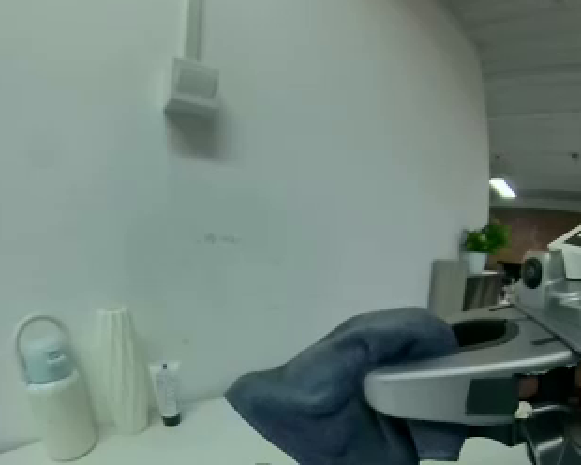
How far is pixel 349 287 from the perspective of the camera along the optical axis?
2.507ft

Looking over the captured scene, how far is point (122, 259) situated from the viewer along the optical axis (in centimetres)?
41.5

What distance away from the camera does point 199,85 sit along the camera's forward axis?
1.553 ft

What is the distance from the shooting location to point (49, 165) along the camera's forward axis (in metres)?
0.357

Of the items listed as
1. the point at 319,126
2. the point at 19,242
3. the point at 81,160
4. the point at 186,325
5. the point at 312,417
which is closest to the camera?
the point at 312,417

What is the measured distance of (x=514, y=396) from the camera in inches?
3.70

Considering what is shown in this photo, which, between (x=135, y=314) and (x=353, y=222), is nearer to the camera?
(x=135, y=314)

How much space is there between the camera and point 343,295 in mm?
748

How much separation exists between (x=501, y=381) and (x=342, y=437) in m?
0.085

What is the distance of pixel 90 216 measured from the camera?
0.390 m

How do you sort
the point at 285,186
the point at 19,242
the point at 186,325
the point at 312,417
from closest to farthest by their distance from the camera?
the point at 312,417 < the point at 19,242 < the point at 186,325 < the point at 285,186

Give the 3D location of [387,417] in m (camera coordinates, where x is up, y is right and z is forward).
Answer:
(-0.094, 0.055, 0.126)

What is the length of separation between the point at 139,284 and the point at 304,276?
1.202 feet

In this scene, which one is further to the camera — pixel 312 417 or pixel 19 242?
pixel 19 242

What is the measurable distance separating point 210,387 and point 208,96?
53.9 centimetres

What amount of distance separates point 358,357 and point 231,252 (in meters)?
0.433

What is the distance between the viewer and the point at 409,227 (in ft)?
3.231

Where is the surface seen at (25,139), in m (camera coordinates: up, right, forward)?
(0.171, -0.378, 0.336)

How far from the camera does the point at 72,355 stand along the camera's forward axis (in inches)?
12.67

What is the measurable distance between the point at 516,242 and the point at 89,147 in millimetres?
5656

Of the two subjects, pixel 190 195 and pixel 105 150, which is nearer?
pixel 105 150

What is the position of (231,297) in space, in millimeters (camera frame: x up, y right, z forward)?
(-123, -115, 535)

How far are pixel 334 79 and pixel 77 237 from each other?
70.1 centimetres
